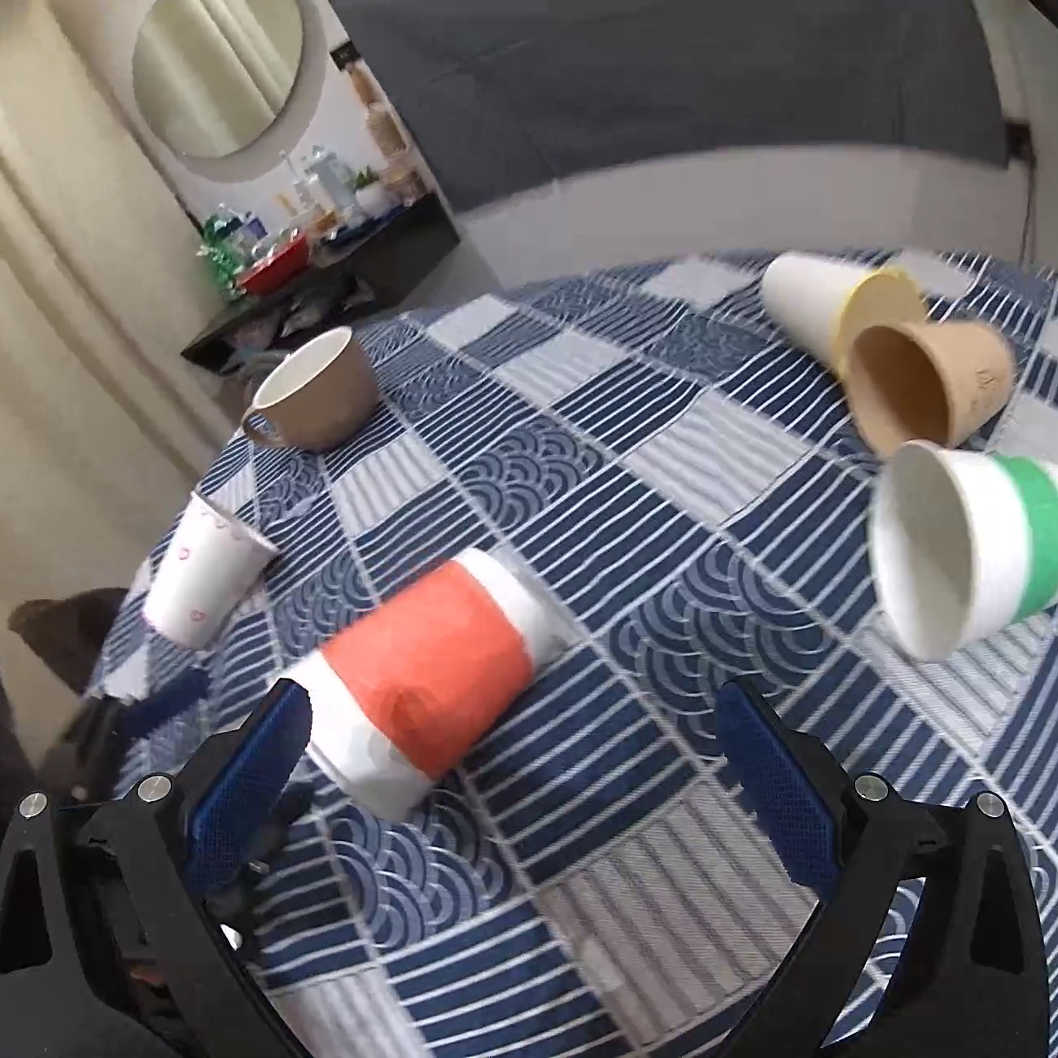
Query: In standard pixel coordinates, does the brown cup at [916, 380] have a larger x-coordinate than the heart-print cup at [216, 556]?
Result: Yes.
Query: If each half of the frame held a separate inventory, which half's inventory, right or left, would be missing the tan mug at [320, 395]?
Result: Right.
Query: Placing cropped thumbnails of the tan mug and the brown cup at [916, 380] side by side in their original left-to-right order, which would be at the left end, the brown cup at [916, 380] or the tan mug?
Result: The tan mug.
Query: Which direction should the brown cup at [916, 380] be pushed, away from the camera or toward the camera, so it ends up the same distance from the lens as the tan mug?
Result: Away from the camera.
Query: Cutting the print down the middle and keeping only the left piece, would you still have most of the heart-print cup at [216, 556]?
Result: Yes.
